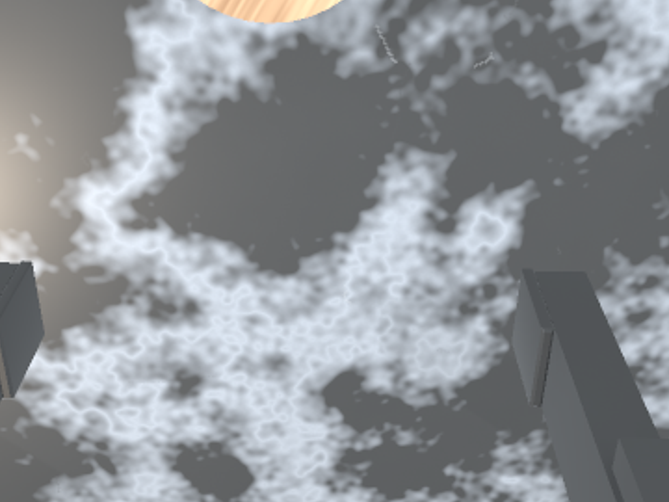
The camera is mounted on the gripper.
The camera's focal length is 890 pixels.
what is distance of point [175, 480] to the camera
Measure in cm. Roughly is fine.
31cm

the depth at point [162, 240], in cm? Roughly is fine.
25cm

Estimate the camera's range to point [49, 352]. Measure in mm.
273mm

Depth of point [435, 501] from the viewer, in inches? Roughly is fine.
13in

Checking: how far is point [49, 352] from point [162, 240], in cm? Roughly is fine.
5cm

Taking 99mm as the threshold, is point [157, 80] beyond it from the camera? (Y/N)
Y

